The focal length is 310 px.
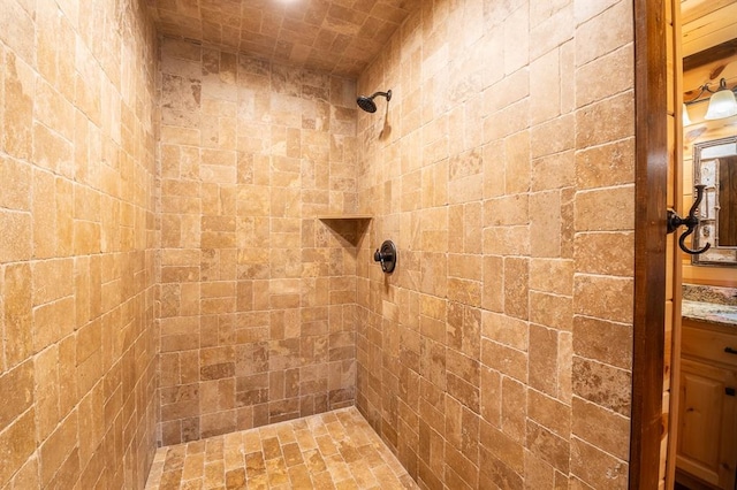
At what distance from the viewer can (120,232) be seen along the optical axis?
1361mm

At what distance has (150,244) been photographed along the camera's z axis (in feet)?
6.12

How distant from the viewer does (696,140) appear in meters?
2.08

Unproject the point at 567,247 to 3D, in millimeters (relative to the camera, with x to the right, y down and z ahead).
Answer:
(617, 9, 976)

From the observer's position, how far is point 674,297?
2.81 ft

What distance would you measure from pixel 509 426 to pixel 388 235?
3.96ft

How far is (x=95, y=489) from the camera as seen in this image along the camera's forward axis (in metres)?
1.08

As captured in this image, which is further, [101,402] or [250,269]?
[250,269]

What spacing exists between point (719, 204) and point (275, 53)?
10.1 ft

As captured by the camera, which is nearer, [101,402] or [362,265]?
[101,402]

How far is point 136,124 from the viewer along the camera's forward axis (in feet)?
5.20

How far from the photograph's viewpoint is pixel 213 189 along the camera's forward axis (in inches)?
84.7

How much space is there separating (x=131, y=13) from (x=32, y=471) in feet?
5.99

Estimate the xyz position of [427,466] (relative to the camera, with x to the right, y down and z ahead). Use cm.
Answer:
(31, 116, 165)

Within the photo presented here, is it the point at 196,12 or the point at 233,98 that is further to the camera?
the point at 233,98

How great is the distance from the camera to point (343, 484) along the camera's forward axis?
1.76m

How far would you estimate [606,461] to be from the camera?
2.85 ft

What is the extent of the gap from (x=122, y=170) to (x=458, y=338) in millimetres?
1684

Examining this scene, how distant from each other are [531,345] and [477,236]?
47cm

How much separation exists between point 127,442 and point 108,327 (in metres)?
0.61

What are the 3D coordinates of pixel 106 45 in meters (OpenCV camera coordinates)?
(-0.99, -0.76, 1.19)
